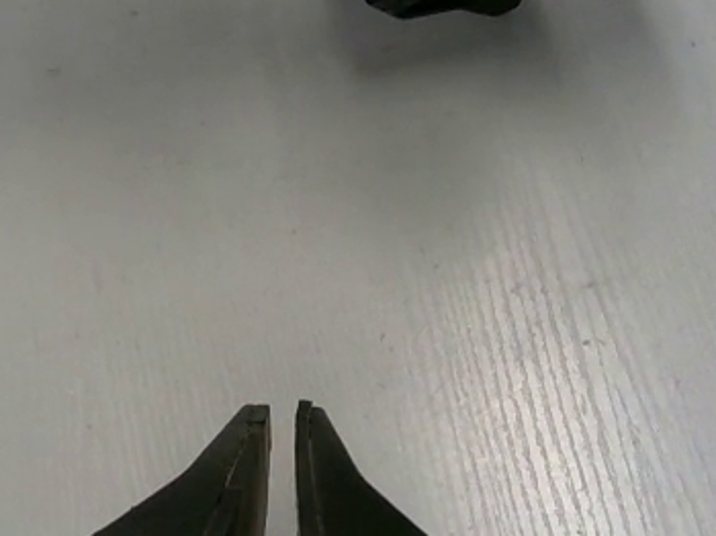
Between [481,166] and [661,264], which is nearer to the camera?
[661,264]

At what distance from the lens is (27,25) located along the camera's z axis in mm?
372

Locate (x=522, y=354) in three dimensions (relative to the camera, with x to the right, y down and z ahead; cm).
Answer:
(6.0, 3.2, 29.5)

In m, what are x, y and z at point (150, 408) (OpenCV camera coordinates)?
(-0.081, 0.054, 0.304)

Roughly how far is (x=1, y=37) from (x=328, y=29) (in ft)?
0.505

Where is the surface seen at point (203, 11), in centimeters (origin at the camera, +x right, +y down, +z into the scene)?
(-6.9, -11.3, 36.2)

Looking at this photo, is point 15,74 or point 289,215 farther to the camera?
point 15,74

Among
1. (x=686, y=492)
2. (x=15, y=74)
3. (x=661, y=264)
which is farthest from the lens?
(x=15, y=74)

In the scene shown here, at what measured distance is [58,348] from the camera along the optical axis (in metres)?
0.317

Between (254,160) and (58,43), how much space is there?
0.114 metres

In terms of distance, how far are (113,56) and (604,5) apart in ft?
0.690

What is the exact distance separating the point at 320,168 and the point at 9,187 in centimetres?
13.7

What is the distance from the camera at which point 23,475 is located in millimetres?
300

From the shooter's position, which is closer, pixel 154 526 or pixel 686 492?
pixel 154 526

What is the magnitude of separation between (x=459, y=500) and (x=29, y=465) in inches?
6.53

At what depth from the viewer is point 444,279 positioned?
1.012 feet

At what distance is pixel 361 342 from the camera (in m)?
0.304

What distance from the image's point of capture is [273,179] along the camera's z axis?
0.331 m

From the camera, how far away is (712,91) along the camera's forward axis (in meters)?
0.322

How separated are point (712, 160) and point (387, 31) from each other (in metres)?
0.139

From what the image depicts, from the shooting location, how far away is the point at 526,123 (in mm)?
326

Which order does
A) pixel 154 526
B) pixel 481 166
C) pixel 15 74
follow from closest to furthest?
pixel 154 526, pixel 481 166, pixel 15 74

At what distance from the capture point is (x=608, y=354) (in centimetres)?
29.2
